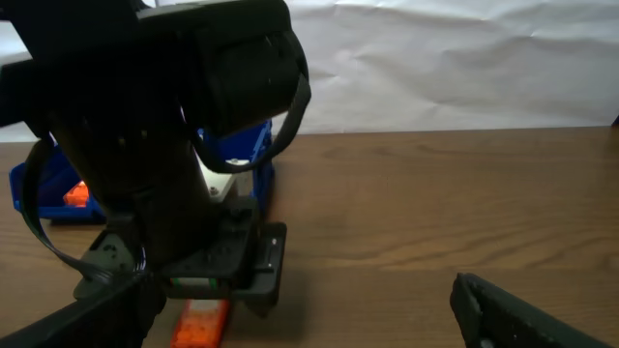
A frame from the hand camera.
Need the camera-distance difference: the point at (31,241) minus the point at (505,277). Give it in centimetres. No need to be exact. Digits only. 8
At what distance from the camera does the point at (38,281) appear (centimetres)? No need to be exact. Digits only. 32
Is it the case that the point at (54,53) is closer to the camera than the point at (566,262)? Yes.
distance from camera to the point at (33,268) (centimetres)? No need to be exact. Digits only. 34
